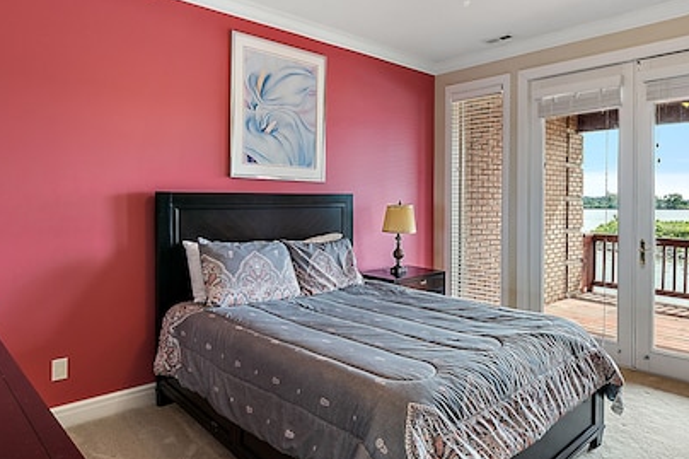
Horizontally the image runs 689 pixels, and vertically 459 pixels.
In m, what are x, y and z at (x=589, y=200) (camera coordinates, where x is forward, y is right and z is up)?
(3.80, 2.02, 0.24)

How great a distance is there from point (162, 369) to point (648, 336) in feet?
11.1

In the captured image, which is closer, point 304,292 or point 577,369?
point 577,369

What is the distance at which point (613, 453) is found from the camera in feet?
8.22

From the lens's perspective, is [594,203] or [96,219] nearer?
[96,219]

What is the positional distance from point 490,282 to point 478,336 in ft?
8.02

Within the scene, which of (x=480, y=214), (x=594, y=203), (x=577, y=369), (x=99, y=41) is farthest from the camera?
(x=480, y=214)

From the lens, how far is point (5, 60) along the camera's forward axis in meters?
2.70

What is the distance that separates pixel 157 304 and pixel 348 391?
1.89 m

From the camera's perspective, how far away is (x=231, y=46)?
3.48 metres

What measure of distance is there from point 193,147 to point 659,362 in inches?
146

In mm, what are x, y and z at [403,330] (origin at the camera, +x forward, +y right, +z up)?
(2443, 305, -495)

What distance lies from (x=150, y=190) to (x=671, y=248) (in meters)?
3.66

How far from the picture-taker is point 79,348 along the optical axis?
120 inches

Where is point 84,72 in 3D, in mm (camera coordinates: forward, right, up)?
(2935, -1509, 932)

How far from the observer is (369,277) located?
4.06m

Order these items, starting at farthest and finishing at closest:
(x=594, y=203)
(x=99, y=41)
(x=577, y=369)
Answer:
1. (x=594, y=203)
2. (x=99, y=41)
3. (x=577, y=369)

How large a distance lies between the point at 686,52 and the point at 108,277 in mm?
4154

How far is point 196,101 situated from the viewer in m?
3.37

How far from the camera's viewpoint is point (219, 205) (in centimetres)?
343

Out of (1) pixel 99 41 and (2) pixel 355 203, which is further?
(2) pixel 355 203

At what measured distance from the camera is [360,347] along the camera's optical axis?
217 centimetres

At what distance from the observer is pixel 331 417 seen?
1841 mm
